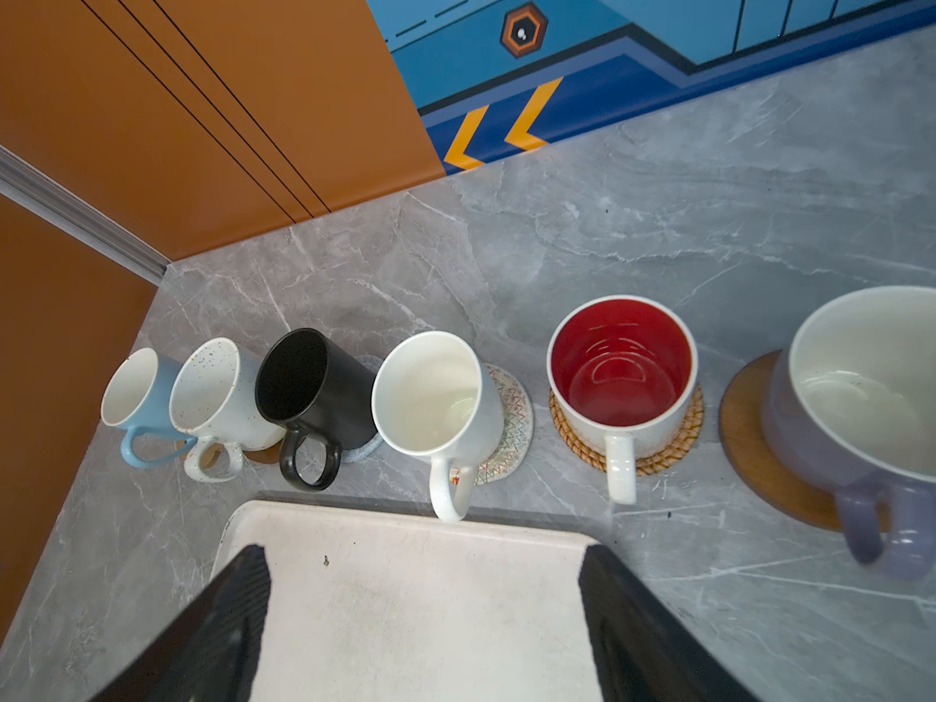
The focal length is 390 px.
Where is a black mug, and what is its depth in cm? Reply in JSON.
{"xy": [332, 386], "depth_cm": 32.4}
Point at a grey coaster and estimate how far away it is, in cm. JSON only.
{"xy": [359, 451], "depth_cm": 39.2}
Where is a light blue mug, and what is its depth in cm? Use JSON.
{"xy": [152, 367], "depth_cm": 45.4}
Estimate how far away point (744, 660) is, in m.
0.227
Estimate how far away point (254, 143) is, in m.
0.537
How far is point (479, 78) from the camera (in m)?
0.437
